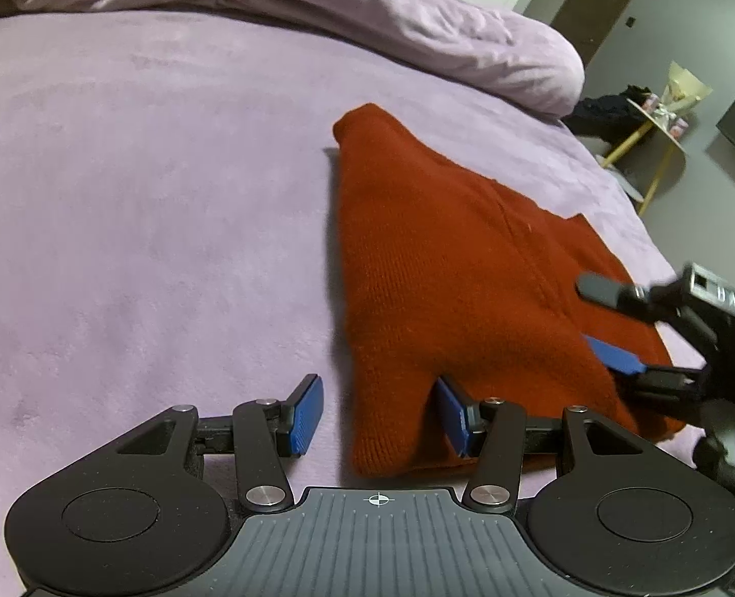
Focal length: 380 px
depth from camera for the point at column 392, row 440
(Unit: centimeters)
Estimated at 13.1 cm.
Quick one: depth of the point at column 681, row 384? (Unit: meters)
Roughly 0.185 m.
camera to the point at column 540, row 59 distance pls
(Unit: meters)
About 0.639 m.
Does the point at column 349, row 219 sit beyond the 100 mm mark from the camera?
Yes
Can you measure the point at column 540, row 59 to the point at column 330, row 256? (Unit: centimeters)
Best guess: 74.8 cm.
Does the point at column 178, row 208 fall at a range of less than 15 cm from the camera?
No
